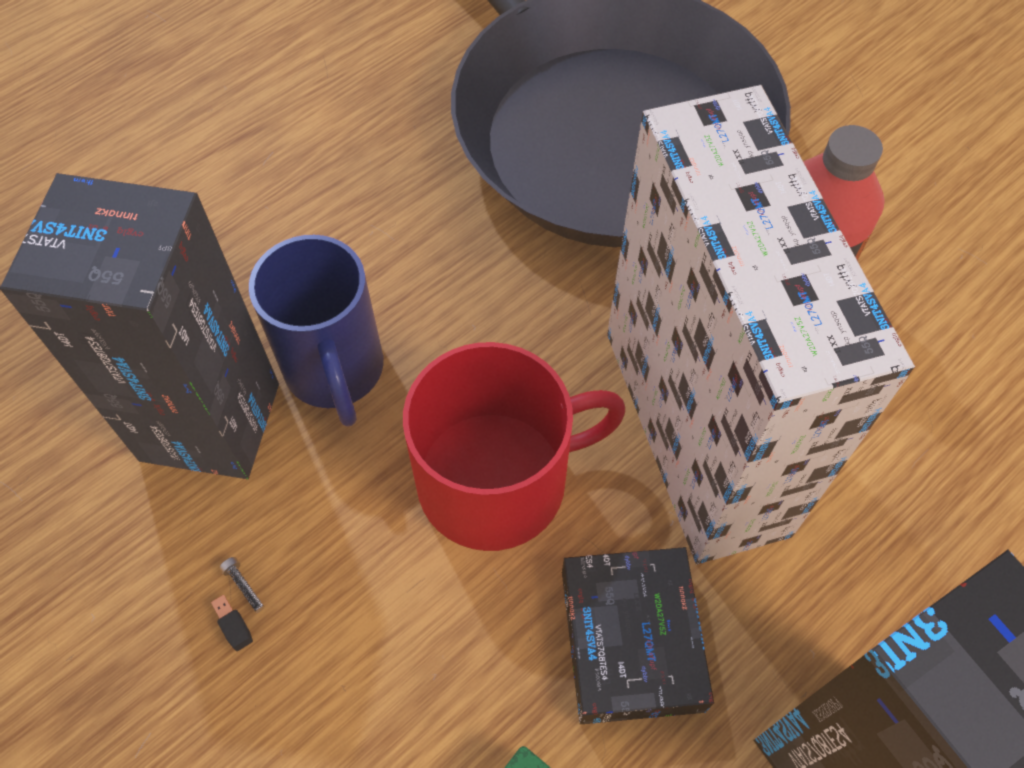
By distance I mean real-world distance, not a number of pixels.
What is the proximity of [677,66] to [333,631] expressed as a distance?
0.50m

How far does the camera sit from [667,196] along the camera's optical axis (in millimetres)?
482

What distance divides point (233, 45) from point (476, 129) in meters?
0.22

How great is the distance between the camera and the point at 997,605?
374 mm

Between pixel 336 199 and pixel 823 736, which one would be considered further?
pixel 336 199

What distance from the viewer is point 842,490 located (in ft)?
2.03

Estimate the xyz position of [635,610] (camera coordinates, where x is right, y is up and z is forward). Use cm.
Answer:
(6.8, -12.5, 55.4)

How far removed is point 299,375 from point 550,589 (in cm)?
19.8

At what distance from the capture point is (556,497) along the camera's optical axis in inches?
22.89

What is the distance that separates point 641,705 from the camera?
530mm

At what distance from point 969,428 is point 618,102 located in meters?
0.34

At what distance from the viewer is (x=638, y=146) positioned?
50.6 centimetres

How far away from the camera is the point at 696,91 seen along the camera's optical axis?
2.526 ft

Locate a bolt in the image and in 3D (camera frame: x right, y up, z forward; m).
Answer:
(241,582), at (-0.157, -0.115, 0.583)

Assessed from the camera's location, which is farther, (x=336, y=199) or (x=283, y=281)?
(x=336, y=199)

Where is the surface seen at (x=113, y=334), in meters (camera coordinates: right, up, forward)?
(-0.189, 0.024, 0.477)

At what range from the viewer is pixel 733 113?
0.48 meters

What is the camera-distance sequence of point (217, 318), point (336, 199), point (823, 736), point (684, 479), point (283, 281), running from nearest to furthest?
1. point (823, 736)
2. point (217, 318)
3. point (684, 479)
4. point (283, 281)
5. point (336, 199)
